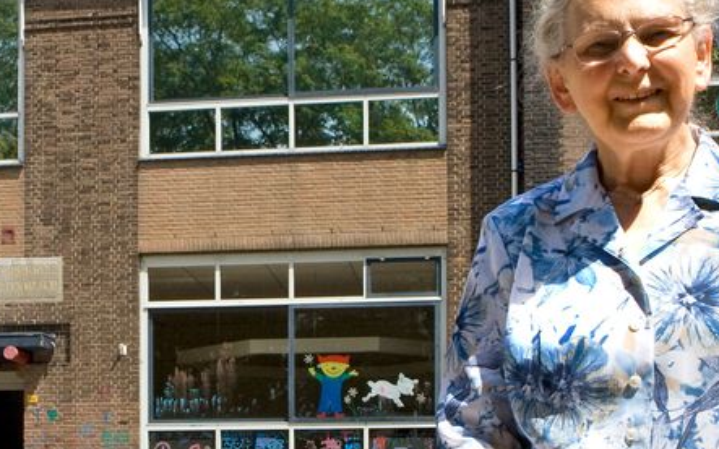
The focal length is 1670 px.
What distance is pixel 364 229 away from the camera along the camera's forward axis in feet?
66.9

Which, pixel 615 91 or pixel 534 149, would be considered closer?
pixel 615 91

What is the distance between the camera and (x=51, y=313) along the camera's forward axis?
68.2 ft

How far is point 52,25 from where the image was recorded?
21.2m

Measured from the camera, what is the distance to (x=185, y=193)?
20.7 m

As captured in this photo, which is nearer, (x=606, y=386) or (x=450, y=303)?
(x=606, y=386)

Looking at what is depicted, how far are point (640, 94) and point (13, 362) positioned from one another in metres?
18.7

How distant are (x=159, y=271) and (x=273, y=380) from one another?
1968mm

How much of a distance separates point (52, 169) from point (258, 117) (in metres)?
2.71

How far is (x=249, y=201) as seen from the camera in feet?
67.4

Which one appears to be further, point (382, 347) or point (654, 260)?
point (382, 347)

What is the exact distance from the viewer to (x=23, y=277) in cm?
2084

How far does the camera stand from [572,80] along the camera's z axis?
2.97 metres

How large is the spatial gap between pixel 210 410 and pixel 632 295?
59.6 ft

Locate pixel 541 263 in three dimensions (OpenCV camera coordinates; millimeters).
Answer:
(303, 65, 2843)

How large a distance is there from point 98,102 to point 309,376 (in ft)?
14.4

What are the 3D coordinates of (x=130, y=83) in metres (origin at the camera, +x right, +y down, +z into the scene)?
(-2.89, -1.79, 20.93)

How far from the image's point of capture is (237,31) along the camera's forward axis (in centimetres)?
2109

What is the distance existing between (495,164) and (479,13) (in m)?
1.87

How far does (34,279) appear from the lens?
2082 centimetres

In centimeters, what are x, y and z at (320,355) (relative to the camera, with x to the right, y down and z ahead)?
(-48, 161, 2047)
